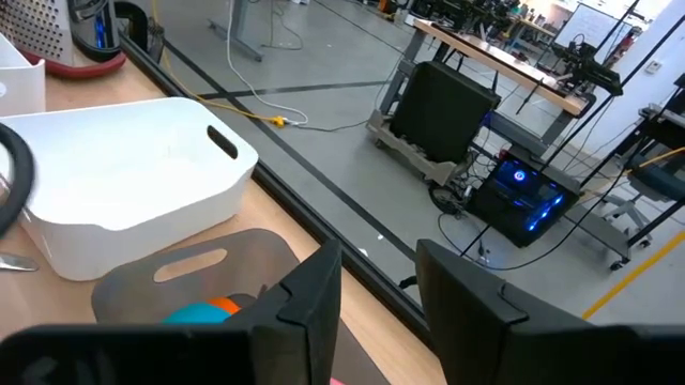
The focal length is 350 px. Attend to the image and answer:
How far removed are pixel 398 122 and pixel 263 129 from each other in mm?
1013

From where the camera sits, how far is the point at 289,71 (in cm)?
324.2

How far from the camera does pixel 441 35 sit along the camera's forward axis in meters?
2.506

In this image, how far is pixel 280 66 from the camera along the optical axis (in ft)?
10.619

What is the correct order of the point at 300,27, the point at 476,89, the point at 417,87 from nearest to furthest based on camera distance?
the point at 476,89, the point at 417,87, the point at 300,27

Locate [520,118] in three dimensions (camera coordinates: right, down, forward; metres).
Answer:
(1.310, -0.585, 2.561)

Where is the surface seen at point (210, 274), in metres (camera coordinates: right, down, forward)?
(-0.113, 0.066, 0.294)

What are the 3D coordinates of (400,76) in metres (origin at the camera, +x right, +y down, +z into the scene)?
(0.465, -0.987, 2.838)

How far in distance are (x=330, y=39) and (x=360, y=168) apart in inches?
103.03

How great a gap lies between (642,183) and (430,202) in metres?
1.746

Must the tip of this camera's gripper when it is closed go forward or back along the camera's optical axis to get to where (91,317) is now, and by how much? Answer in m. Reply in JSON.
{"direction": "forward", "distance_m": 0.167}

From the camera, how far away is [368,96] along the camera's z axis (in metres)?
3.438

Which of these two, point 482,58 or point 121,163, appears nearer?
point 121,163

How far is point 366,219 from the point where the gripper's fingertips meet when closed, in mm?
1894

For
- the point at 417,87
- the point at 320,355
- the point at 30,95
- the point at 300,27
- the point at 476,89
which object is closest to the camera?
the point at 320,355

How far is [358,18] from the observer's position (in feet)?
16.886

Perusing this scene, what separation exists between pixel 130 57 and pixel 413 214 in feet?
6.032

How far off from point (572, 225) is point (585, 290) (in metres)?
0.740

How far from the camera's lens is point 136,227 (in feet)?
0.955

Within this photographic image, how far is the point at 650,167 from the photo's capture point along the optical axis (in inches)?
102.90

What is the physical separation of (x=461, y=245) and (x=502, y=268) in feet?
0.891

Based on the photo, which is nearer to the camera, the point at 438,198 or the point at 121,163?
the point at 121,163

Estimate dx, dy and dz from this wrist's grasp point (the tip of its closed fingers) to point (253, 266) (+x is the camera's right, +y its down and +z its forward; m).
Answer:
(-0.093, 0.045, 0.204)

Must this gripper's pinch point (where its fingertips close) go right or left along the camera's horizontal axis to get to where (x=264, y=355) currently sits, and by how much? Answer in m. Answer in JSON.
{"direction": "left", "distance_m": 0.019}

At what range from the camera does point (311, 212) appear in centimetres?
44.4

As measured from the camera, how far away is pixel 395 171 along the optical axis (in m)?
2.533

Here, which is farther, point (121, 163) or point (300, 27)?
point (300, 27)
